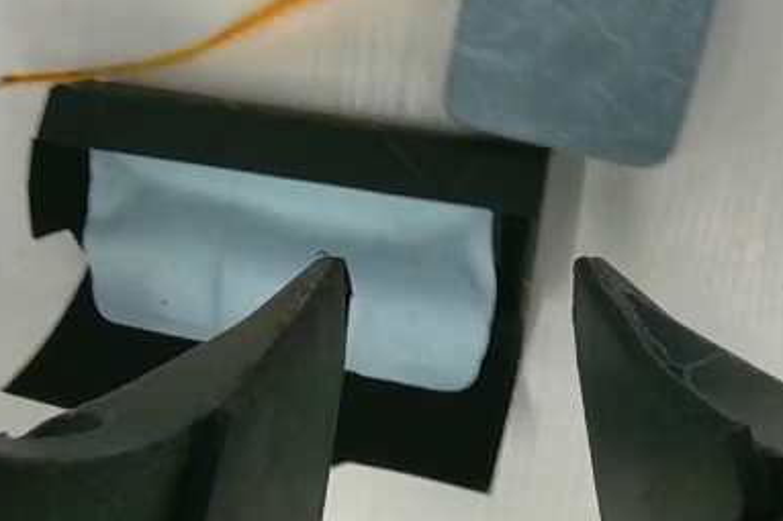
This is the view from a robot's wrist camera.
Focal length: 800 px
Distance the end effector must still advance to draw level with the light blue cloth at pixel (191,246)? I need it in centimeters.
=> 6.9 cm
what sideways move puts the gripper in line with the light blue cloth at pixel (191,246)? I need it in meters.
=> 0.090 m left
